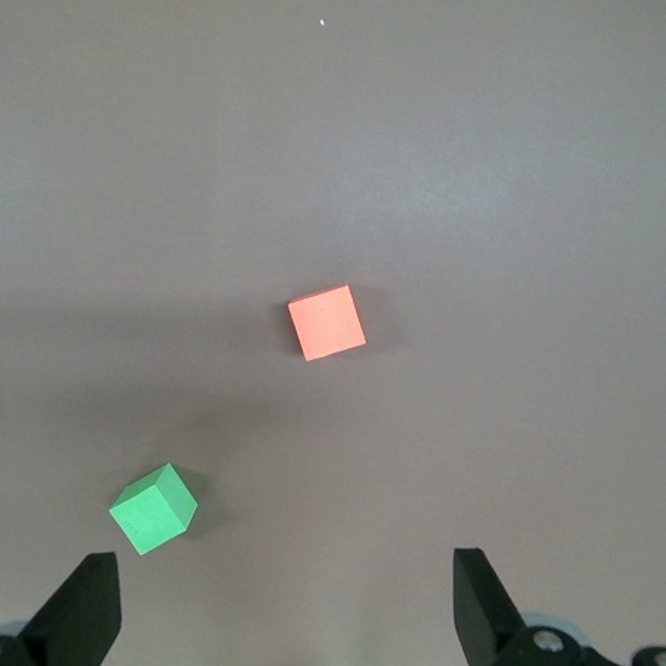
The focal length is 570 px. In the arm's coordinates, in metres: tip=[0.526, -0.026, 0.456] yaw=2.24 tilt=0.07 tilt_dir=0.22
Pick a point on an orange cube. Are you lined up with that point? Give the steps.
Orange cube: pixel (325, 318)
Spot straight below the gripper: (321, 340)
Offset right in the picture: about 0.005 m
Offset up in the picture: about 0.022 m
Picture right, in the arm's axes = (cos(yaw), sin(yaw)) = (cos(2.24), sin(2.24)) = (-0.620, 0.784)
Picture up, in the arm's axes = (-sin(yaw), cos(yaw)) = (-0.784, -0.620)
Move = offset right * picture right + offset up * picture up = 0.005 * (-0.620, 0.784) + 0.022 * (-0.784, -0.620) = (-0.020, -0.010) m
Goal = tip + move = (0.526, -0.026) + (-0.020, -0.010) = (0.506, -0.036) m
Distance to move = sqrt((-0.020)^2 + (-0.010)^2) = 0.022 m
Lined up (within 0.02 m)? 0.022 >= 0.02, so no
